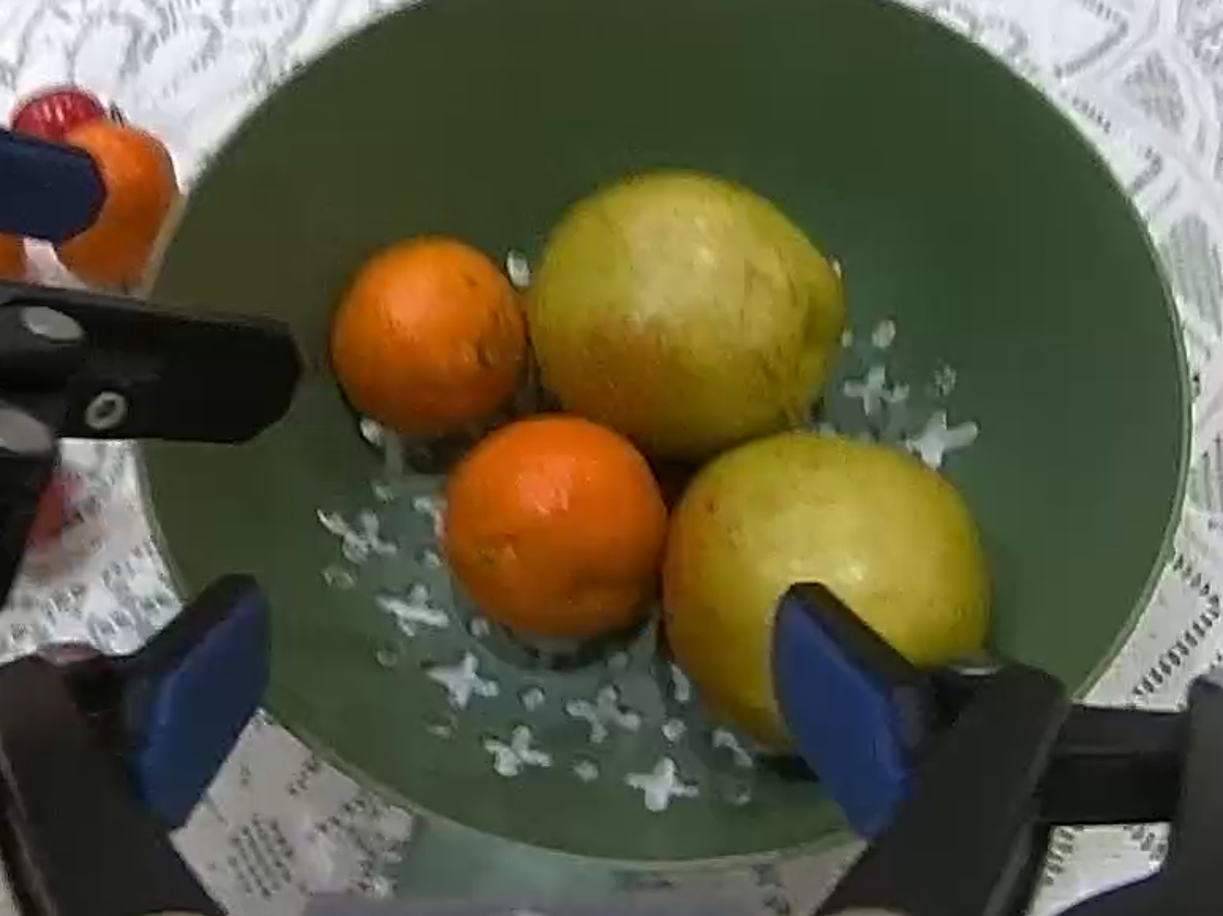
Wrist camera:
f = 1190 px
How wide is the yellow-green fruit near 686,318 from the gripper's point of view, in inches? Around 2.6 inches, I'd say.
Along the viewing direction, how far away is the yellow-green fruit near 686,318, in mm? I'd estimate 234 millimetres.
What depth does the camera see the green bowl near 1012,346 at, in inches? Roughly 9.7 inches.
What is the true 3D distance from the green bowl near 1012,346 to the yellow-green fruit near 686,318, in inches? It's about 3.0 inches.
